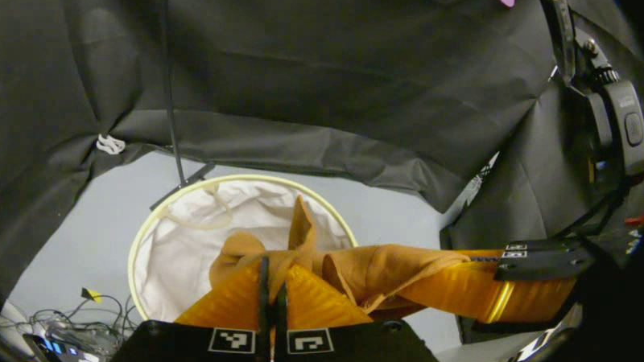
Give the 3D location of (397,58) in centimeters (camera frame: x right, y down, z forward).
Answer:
(23.1, -38.4, 63.7)

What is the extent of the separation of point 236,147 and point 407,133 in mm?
667

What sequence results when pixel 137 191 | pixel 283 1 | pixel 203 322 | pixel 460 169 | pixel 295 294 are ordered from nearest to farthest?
pixel 203 322, pixel 295 294, pixel 283 1, pixel 137 191, pixel 460 169

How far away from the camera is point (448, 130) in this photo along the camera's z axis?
2.984 ft

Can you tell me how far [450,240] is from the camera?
98.8 cm

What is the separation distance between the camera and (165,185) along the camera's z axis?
91.8 centimetres

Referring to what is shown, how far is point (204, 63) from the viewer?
2.017 feet

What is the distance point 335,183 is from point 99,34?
1084mm

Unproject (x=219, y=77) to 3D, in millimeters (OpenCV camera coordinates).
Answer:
(-300, -349, 665)

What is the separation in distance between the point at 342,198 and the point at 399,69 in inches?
23.19

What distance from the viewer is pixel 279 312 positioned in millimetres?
94

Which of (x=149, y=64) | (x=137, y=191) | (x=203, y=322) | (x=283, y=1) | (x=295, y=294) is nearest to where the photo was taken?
(x=203, y=322)

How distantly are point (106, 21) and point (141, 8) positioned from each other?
5.25 inches

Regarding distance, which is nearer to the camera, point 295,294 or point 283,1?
point 295,294

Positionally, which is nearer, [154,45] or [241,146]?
[154,45]

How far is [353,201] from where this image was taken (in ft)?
3.39

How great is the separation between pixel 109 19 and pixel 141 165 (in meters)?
0.72

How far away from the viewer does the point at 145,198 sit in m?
0.86

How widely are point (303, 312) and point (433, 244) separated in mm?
1041

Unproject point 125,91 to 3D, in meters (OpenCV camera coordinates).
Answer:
(-0.690, -0.348, 0.661)

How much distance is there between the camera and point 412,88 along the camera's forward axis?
740mm

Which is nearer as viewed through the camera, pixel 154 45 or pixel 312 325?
pixel 312 325

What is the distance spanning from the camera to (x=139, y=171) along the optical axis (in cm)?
91.0
